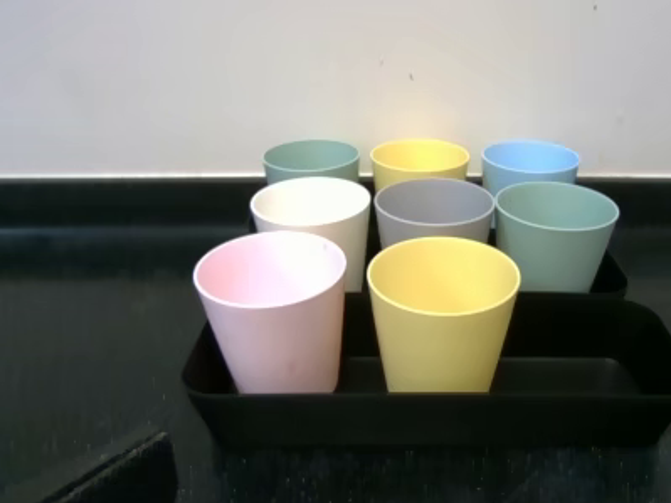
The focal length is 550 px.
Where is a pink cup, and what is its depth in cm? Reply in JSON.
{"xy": [274, 312], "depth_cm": 24.5}
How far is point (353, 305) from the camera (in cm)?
33.4
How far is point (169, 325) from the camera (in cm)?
38.6
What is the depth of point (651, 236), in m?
0.504
